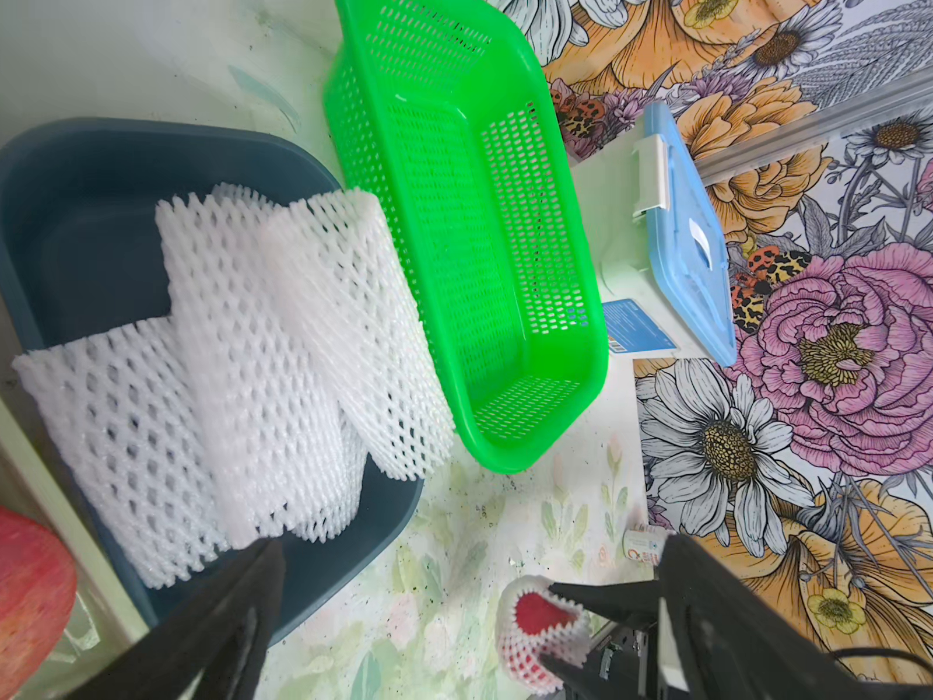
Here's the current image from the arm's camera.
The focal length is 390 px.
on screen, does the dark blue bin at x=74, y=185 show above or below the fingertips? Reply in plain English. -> In the photo, the dark blue bin at x=74, y=185 is above the fingertips.
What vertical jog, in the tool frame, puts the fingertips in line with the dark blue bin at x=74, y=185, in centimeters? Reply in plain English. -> Looks like 6.4 cm up.
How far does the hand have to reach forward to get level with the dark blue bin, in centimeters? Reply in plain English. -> 14.2 cm in the pointing direction.
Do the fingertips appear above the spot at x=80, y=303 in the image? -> No.
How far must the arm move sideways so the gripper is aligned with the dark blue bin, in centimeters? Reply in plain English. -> 19.8 cm left or so.
